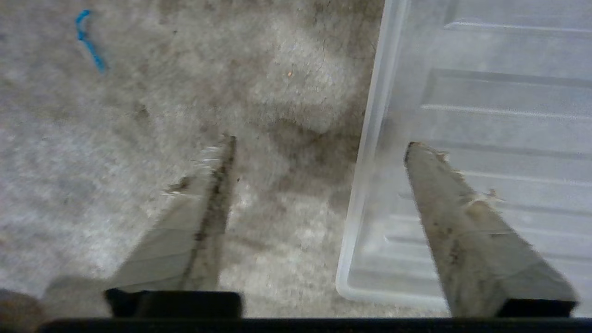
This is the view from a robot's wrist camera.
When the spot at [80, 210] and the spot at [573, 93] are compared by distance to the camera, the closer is the spot at [573, 93].
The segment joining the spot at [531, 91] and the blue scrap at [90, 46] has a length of 20 centimeters.
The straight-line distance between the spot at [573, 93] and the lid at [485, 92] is 4 centimeters.
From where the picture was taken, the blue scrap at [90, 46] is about 14 centimeters away.
